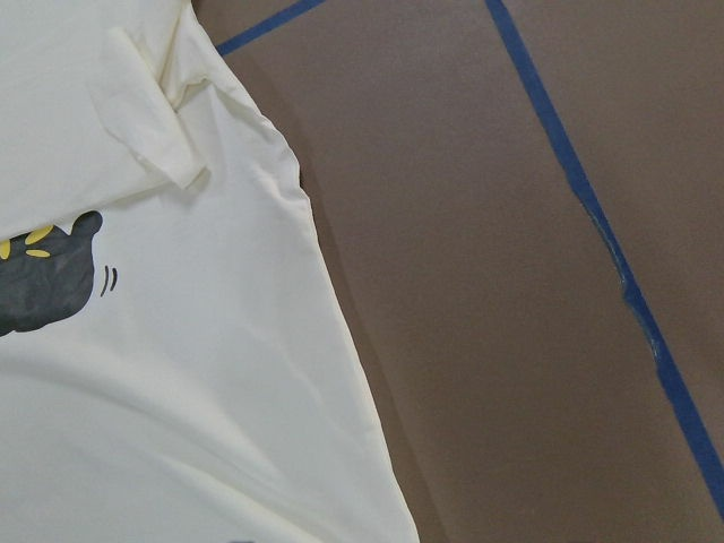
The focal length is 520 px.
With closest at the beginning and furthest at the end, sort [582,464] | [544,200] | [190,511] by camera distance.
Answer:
1. [582,464]
2. [544,200]
3. [190,511]

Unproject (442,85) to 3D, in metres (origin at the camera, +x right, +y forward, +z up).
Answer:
(0.048, 0.319, 0.113)

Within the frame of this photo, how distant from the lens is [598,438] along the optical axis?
26.5 cm

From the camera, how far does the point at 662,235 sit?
271mm

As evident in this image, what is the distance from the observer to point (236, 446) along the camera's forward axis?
31.7 centimetres

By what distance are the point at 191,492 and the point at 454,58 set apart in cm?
31.1

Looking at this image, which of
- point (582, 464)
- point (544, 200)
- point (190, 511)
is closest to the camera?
point (582, 464)

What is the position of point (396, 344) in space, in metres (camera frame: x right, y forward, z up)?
(0.019, 0.302, -0.043)

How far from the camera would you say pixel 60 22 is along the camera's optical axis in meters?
0.43

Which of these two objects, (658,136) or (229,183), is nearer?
(658,136)

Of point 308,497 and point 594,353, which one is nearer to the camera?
point 594,353

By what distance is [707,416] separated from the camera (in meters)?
0.25

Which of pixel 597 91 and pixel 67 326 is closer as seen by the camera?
pixel 597 91

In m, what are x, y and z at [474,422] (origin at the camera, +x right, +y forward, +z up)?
(0.060, 0.283, -0.083)

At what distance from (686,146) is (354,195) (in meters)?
0.18

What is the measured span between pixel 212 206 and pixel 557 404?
0.24 m

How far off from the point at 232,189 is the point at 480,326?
18.4 cm

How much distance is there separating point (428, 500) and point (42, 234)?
328 millimetres

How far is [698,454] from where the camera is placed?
251 mm

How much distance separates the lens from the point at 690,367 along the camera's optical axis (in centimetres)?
25.8

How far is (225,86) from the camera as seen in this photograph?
36.1 centimetres

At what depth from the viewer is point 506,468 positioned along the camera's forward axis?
0.28 metres

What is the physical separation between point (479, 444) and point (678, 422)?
0.10 meters
